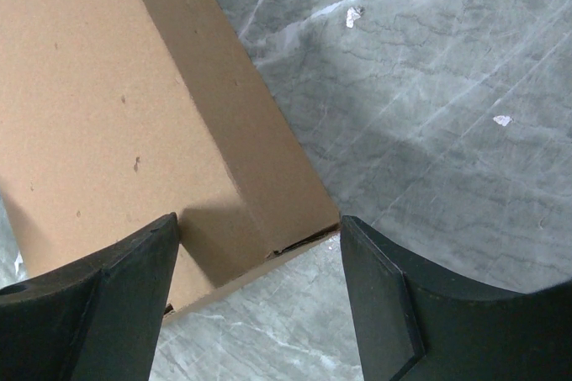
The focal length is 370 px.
the cardboard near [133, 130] side relative to gripper (left/right):
Left
sensor-to-cardboard distance:
155 mm
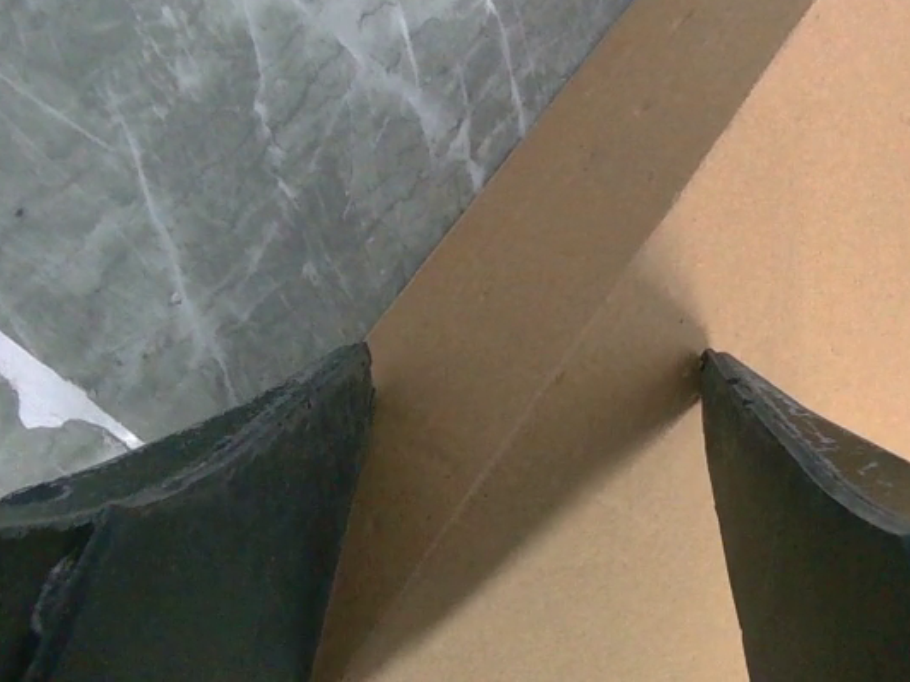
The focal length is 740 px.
the cardboard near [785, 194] side relative to gripper (left/right):
Right
sensor-to-cardboard distance:
155 mm
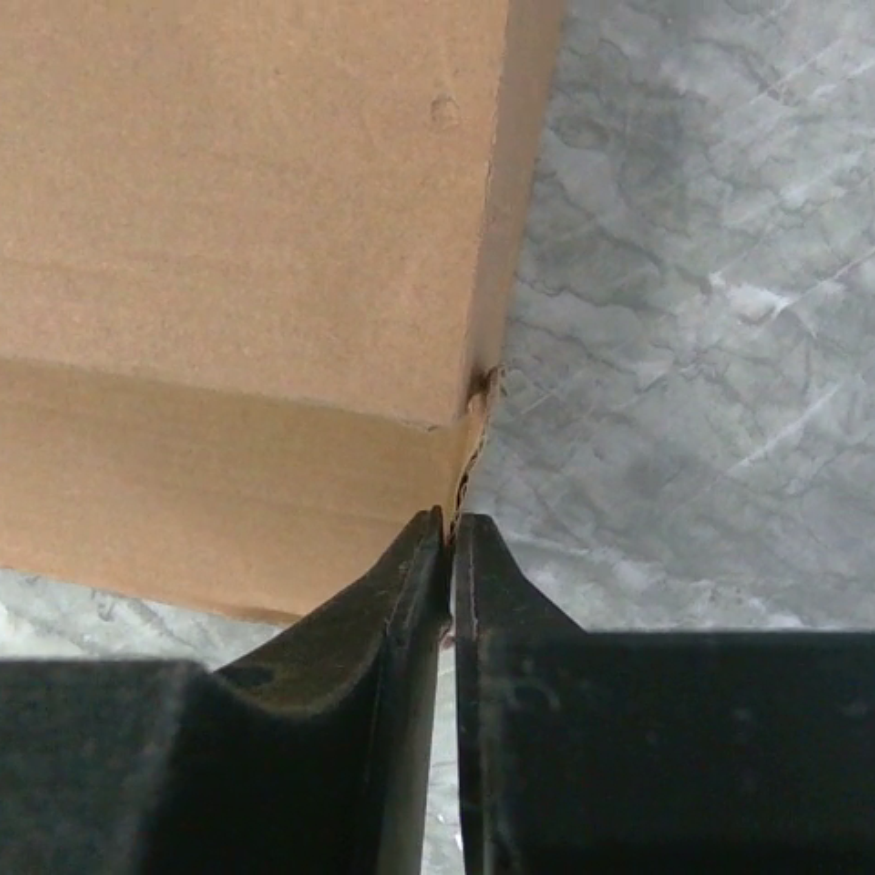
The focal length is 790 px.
the cardboard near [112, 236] side relative to gripper (left/right):
Left
sensor-to-cardboard distance:
116 mm
